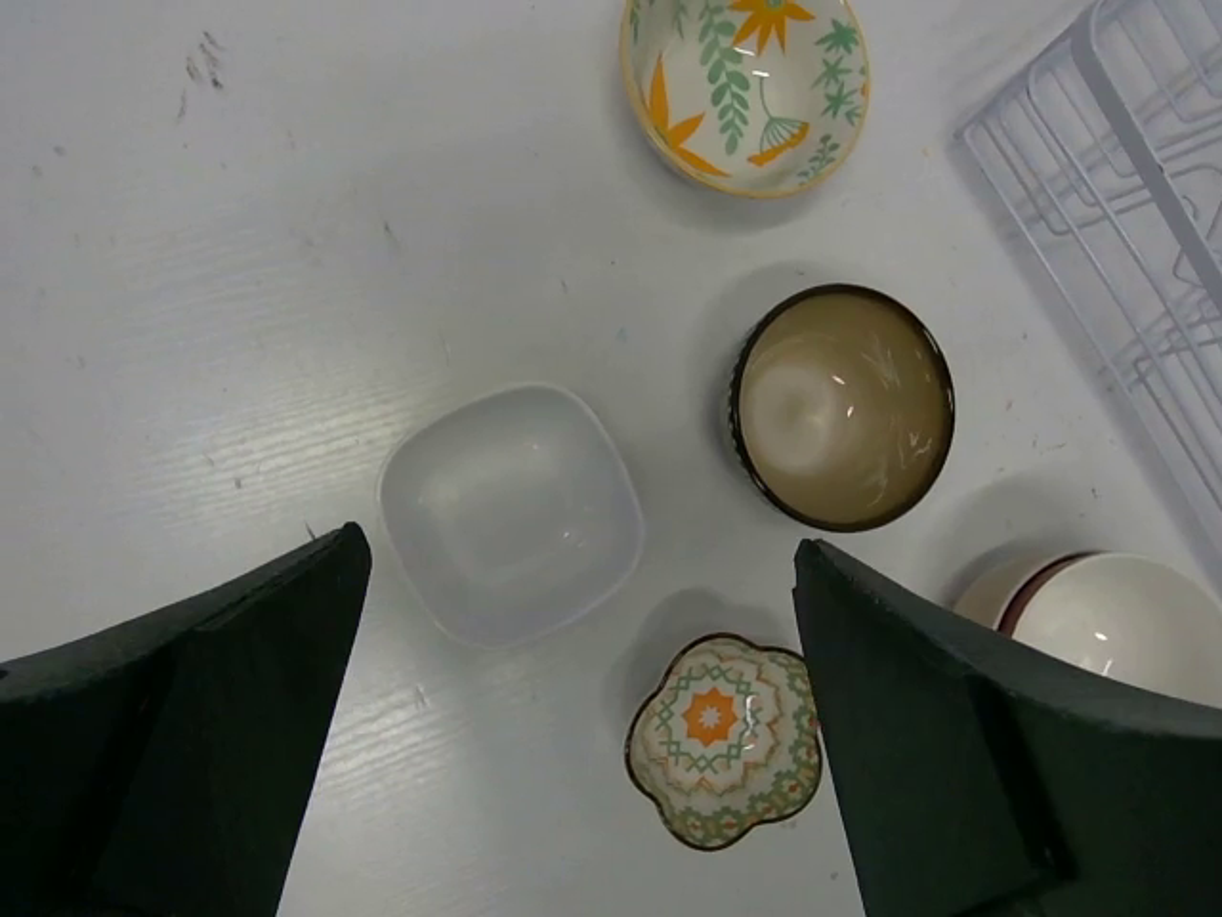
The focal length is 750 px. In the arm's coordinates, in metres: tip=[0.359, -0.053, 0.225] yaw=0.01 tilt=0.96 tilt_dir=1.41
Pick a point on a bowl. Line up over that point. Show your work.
Bowl: at (510, 511)
Where the gripper would land: (493, 525)
Gap right in the image ≈ 0.008 m
Gap up in the image ≈ 0.007 m
Image right, in the arm's axes = (cos(yaw), sin(yaw)) = (cos(0.01), sin(0.01)) = (1.000, 0.010)
Image up, in the arm's axes = (-sin(yaw), cos(yaw)) = (-0.010, 1.000)
Move = gap right × image right + gap up × image up = 0.008 × (1.000, 0.010) + 0.007 × (-0.010, 1.000) = (0.008, 0.007) m
New position = tip + move = (0.359, -0.053) + (0.008, 0.007) = (0.367, -0.046) m
Distance to move = √(0.008² + 0.007²) = 0.011 m
Lined up before moving (within 0.02 m)? 0.011 < 0.02, so yes
